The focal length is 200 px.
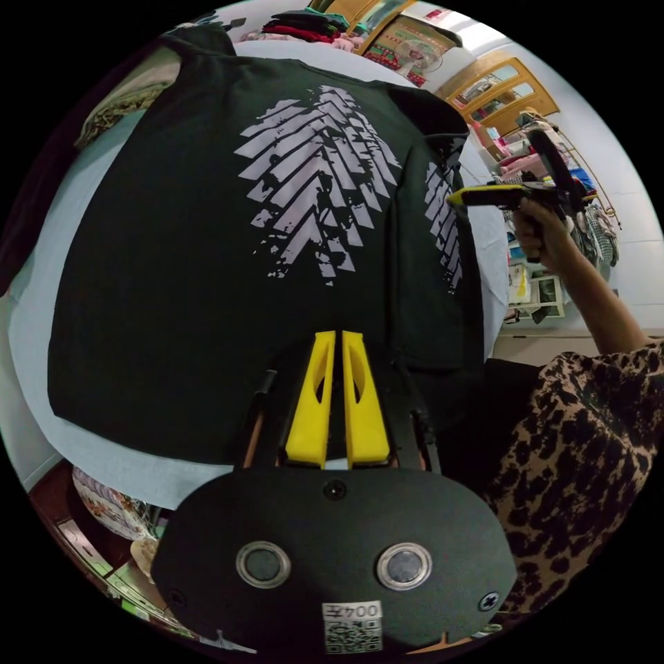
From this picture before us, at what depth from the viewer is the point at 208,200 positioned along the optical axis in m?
0.125

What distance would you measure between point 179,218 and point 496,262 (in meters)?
0.485

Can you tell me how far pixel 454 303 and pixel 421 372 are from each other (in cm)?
10.4

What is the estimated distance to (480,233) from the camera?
266mm

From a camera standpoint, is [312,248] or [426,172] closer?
[312,248]

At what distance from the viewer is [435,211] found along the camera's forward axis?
216mm

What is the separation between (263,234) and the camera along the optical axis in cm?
14.6

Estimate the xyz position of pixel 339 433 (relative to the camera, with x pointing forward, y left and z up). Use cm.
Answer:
(17.1, -0.6, -9.0)

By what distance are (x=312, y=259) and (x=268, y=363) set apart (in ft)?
0.313

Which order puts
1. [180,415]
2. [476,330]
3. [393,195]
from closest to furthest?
[180,415] → [393,195] → [476,330]

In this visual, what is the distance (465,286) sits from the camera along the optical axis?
0.759ft

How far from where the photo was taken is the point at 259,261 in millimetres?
145

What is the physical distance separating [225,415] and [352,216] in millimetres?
217

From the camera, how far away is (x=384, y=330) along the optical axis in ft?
0.613

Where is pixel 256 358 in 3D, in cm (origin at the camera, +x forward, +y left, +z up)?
(14.6, 6.1, -1.6)

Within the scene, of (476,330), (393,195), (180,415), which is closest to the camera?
(180,415)

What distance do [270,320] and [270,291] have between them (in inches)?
0.92

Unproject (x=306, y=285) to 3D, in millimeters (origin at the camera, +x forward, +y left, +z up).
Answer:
(160, 22, 44)

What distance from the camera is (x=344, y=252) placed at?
17.2 cm

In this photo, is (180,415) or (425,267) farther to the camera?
(425,267)

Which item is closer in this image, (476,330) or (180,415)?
(180,415)

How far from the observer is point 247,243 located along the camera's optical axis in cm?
14.1

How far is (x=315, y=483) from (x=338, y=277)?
15.6 cm
